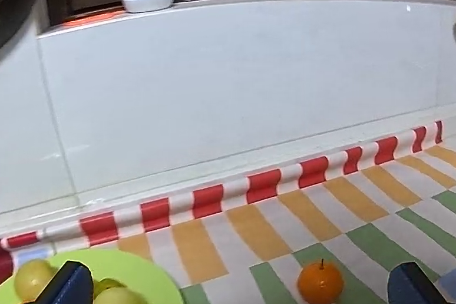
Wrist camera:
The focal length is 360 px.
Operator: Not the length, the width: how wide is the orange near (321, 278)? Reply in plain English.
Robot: Measured across, the orange near (321, 278) comes to 1.5 inches.
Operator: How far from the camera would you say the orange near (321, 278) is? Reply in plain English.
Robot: The estimated depth of the orange near (321, 278) from the camera is 11.5 inches.
